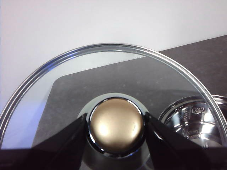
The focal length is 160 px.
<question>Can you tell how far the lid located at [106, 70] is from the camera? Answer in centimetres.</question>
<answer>Looks like 84.2 cm.</answer>
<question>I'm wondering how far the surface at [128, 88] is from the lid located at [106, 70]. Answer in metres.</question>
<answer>Close to 0.198 m.</answer>
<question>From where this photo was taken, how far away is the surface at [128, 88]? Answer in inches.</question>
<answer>I'd estimate 27.6 in.</answer>
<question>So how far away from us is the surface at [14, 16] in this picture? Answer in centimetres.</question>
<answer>I'd estimate 70.3 cm.</answer>
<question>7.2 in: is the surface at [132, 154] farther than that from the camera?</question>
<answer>No</answer>
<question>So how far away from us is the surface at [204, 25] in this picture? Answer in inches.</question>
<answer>Approximately 31.6 in.</answer>
